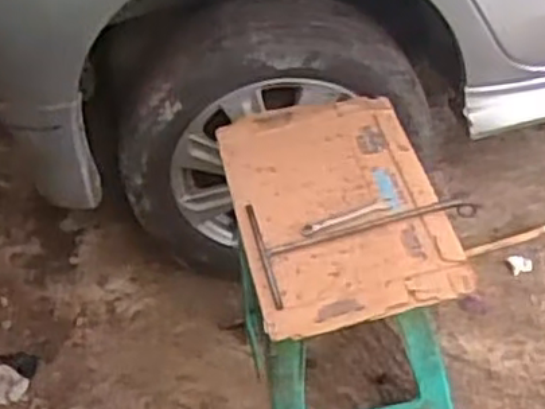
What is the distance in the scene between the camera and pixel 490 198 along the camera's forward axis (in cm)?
180.2

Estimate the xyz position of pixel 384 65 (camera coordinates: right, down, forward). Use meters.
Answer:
(0.191, -0.235, 1.438)

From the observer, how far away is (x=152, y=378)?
1.591 metres

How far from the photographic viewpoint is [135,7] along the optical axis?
1.455 m

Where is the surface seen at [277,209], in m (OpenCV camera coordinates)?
(0.010, 0.007, 1.241)

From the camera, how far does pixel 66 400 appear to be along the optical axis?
5.164 ft

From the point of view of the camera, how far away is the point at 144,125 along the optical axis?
1.436 meters

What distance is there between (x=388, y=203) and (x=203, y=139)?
39.4 centimetres

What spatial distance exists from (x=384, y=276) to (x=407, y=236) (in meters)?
0.072

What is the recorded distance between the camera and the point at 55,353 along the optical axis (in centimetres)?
162.9

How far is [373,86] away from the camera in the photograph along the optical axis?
1453 mm

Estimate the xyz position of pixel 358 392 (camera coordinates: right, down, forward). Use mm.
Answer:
(160, 346, 1548)

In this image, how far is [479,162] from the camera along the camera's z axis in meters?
1.855

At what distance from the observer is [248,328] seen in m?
1.594
